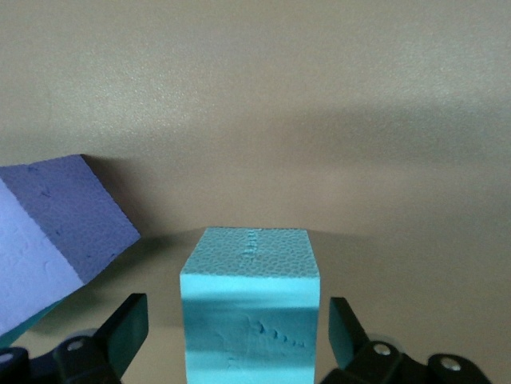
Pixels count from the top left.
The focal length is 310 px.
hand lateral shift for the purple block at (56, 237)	7.5 cm to the left.
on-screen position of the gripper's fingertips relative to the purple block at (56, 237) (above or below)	Below.
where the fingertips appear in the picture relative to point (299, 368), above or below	Above.
